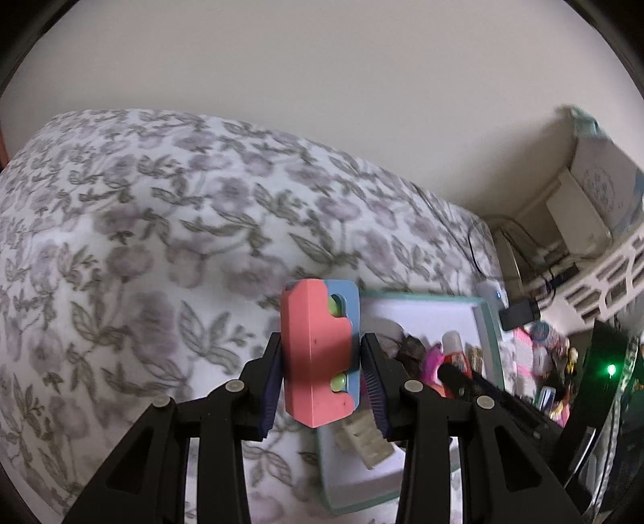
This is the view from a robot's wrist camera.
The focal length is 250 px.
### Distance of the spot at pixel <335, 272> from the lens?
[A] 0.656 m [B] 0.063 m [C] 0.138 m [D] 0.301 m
D

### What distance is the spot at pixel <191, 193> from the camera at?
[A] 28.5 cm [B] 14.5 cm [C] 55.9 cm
A

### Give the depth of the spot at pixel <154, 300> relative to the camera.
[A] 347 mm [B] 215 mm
B

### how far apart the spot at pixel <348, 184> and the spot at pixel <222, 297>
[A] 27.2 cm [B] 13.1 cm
A

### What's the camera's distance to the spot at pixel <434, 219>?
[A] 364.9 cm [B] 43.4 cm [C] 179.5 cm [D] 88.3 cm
B

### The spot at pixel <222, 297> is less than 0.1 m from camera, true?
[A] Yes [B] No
B

